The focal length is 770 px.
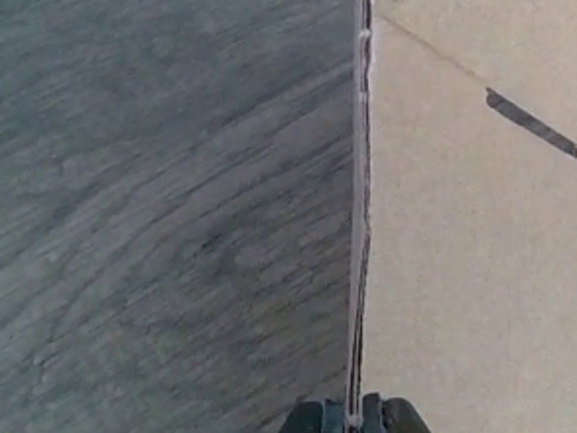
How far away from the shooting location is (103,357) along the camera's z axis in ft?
0.943

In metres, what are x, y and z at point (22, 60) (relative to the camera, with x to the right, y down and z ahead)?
(-0.103, -0.061, 0.305)

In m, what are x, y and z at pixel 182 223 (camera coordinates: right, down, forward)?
(-0.039, 0.002, 0.294)

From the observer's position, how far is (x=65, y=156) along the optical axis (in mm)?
299

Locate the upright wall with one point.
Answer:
(499, 278)

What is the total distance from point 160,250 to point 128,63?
0.245 ft

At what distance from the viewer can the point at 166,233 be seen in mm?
294

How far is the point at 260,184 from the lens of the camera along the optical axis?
0.972 feet

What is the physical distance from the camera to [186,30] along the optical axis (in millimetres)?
306

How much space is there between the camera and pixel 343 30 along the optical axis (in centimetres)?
30.5

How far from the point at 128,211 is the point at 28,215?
0.037m

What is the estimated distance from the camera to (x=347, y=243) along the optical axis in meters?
0.293

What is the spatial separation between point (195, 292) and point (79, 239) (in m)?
0.048

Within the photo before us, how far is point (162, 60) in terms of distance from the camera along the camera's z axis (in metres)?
0.304

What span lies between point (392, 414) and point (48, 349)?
227 millimetres
